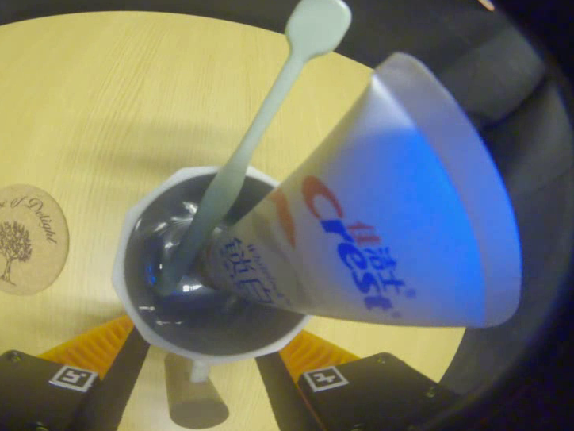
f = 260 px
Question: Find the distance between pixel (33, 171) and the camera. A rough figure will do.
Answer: 12 centimeters

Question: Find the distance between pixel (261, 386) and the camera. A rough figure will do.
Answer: 16 centimeters

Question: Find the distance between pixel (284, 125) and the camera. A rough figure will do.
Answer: 23 centimeters

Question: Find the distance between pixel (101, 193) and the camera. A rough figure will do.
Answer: 14 centimeters

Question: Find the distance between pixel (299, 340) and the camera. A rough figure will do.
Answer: 11 centimeters

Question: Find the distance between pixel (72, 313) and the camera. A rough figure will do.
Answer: 12 centimeters

